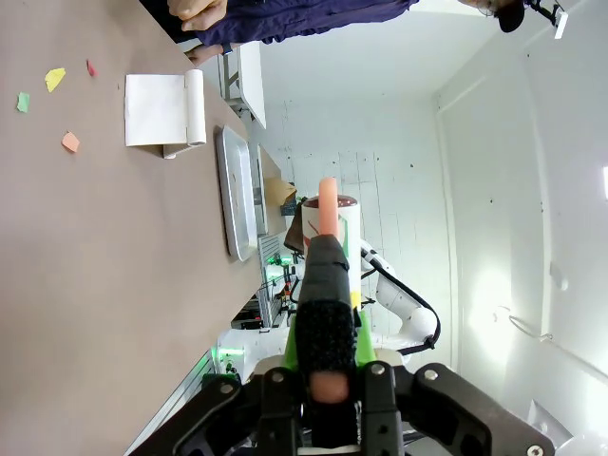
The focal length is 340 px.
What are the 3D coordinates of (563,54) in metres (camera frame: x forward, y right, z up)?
(1.462, 1.563, 1.182)

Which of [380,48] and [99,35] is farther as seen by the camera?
[380,48]

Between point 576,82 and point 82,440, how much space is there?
245.2cm

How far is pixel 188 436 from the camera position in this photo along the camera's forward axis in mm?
80

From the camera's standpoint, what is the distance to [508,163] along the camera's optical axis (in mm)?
2419

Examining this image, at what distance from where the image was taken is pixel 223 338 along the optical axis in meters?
1.07

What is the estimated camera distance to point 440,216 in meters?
3.98

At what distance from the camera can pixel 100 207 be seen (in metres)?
0.33

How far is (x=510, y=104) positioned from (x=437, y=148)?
168.0cm

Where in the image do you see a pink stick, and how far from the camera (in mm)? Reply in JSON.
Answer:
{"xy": [327, 201], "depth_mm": 180}

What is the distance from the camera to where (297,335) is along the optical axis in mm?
110

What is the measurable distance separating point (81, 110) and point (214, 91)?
1.985ft

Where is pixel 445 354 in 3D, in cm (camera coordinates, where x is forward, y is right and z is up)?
(402.8, 172.3, -139.6)

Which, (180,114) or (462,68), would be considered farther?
(462,68)

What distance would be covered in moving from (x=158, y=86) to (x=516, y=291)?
2.84 meters

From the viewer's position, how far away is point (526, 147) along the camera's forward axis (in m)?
2.13

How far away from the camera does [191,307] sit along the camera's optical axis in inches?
22.36
